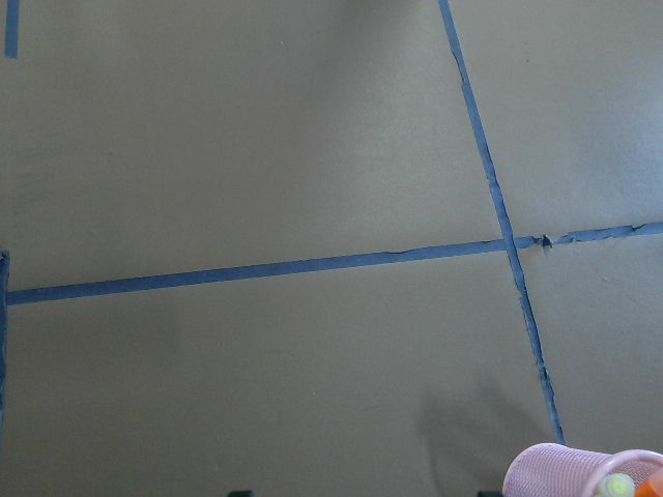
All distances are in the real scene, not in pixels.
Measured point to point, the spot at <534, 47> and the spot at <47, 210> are 0.473m apart.
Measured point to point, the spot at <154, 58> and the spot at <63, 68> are 0.075m apart.
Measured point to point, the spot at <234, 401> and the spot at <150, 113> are 0.246m apart.
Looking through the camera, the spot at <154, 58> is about 0.420m away.
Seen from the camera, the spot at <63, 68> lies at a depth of 0.405m.
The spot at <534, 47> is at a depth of 0.488m.
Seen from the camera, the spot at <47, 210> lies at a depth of 0.369m.
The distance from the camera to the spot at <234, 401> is 0.349m.
